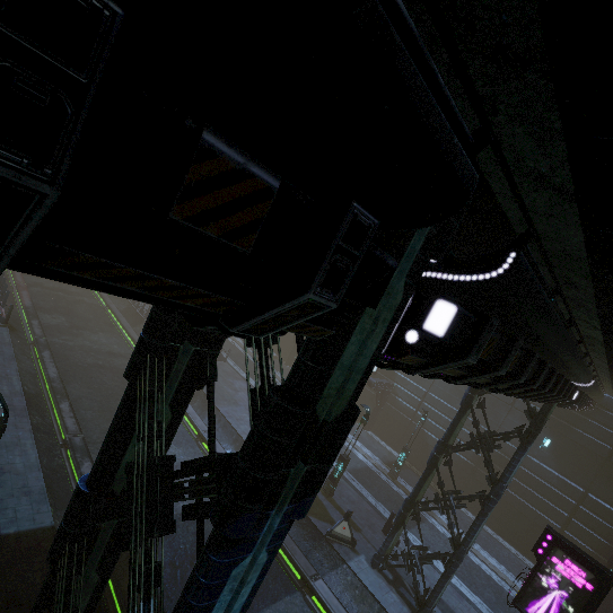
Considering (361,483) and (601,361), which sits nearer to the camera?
(601,361)

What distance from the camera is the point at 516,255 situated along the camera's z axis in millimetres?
3173

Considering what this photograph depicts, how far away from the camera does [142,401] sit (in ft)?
15.2

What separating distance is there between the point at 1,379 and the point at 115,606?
11.9 meters

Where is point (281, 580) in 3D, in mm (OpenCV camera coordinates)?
(-988, 11225, 14208)

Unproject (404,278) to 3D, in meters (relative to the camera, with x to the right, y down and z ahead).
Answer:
(0.89, -0.25, 3.23)

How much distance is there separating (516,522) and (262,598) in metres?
19.2

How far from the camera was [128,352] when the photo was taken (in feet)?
92.7

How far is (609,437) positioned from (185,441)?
2562cm

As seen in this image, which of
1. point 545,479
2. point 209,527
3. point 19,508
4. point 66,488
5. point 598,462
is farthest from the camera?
point 545,479

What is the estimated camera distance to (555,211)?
2.93 m

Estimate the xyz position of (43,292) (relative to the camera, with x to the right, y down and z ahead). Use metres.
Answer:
(-22.22, -1.05, 32.23)

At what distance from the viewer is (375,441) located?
2994cm

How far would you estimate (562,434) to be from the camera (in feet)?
73.7

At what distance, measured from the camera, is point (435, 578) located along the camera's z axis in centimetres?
1651

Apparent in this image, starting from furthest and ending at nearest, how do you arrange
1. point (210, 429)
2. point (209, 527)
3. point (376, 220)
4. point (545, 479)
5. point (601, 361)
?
point (545, 479) > point (209, 527) > point (601, 361) > point (210, 429) > point (376, 220)

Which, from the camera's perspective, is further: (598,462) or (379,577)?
(598,462)

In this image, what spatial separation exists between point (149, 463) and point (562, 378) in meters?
9.17

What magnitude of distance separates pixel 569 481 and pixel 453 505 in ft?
45.2

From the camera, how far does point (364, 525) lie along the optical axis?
59.6 ft

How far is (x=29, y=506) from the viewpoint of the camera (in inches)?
466

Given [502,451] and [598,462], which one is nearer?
[598,462]

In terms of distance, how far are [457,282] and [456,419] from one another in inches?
519
